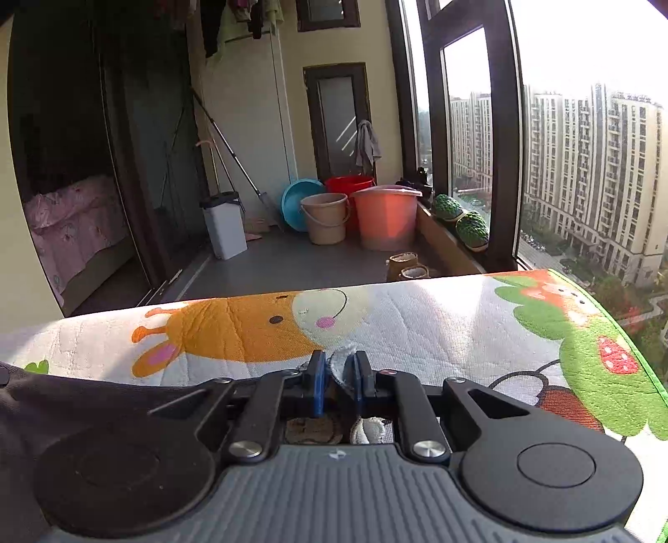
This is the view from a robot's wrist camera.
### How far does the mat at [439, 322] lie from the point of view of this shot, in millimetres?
289 mm

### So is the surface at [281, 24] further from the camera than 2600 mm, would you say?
Nope

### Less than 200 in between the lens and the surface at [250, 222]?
Yep

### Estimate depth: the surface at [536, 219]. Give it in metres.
0.81 m

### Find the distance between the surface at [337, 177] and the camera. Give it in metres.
2.19 m

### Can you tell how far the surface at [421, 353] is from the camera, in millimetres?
261 mm

